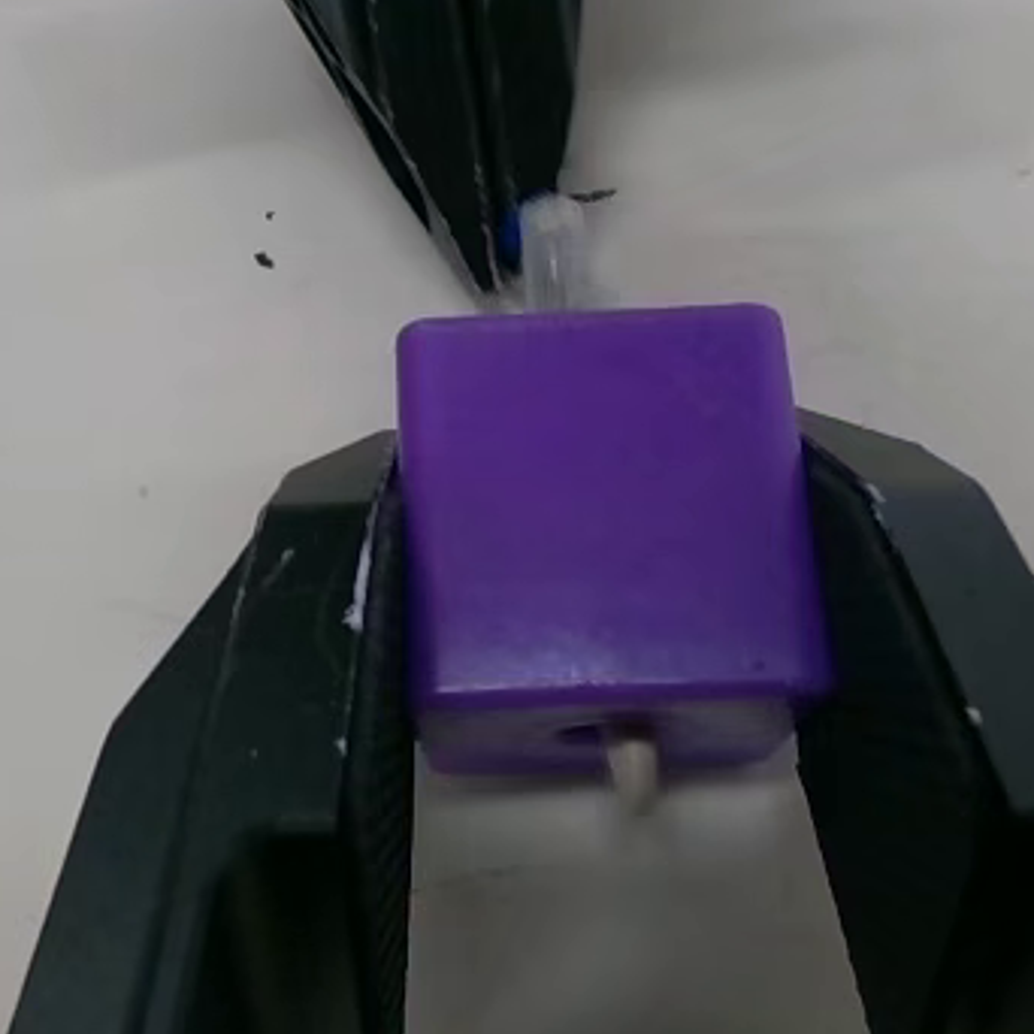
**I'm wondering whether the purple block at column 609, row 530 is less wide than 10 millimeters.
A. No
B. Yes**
A

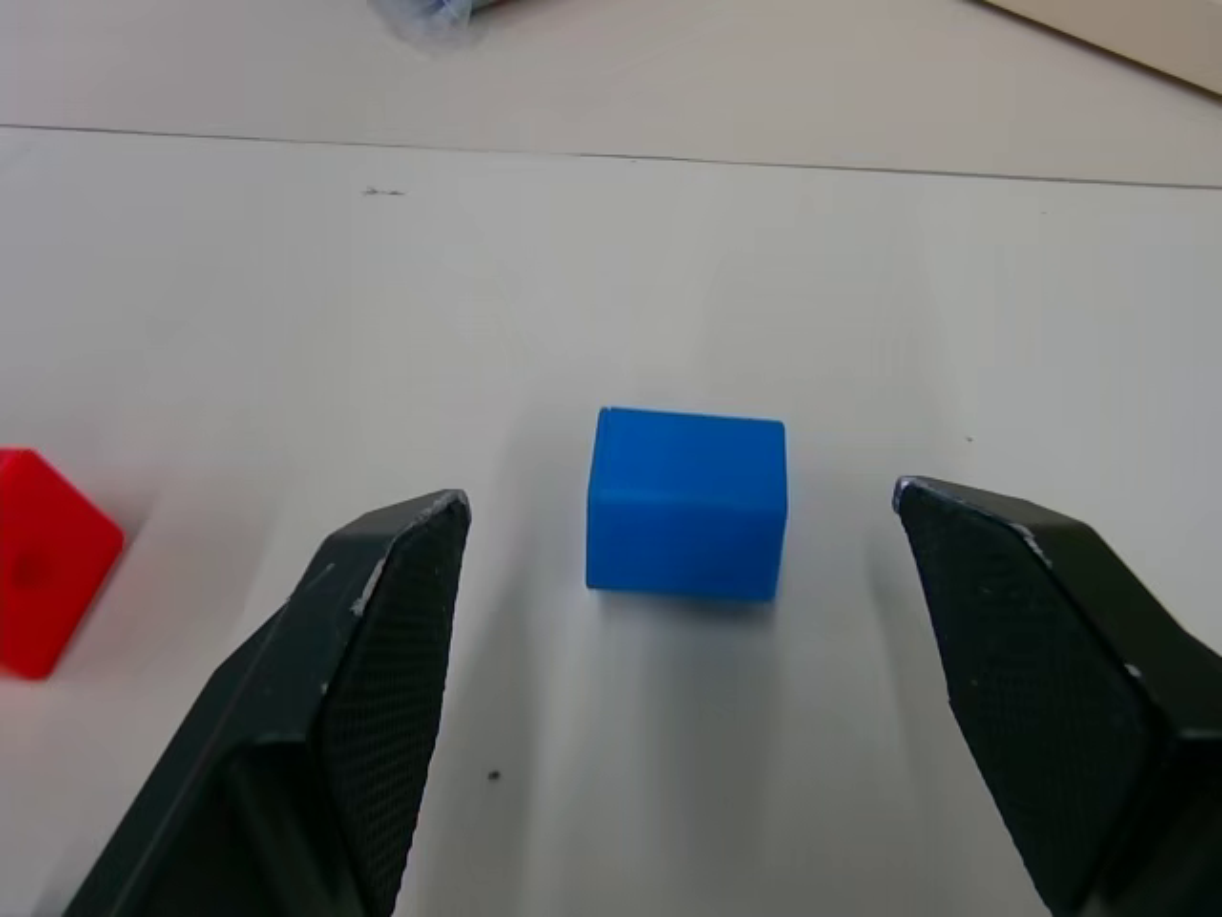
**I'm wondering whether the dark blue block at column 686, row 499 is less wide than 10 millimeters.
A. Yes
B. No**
B

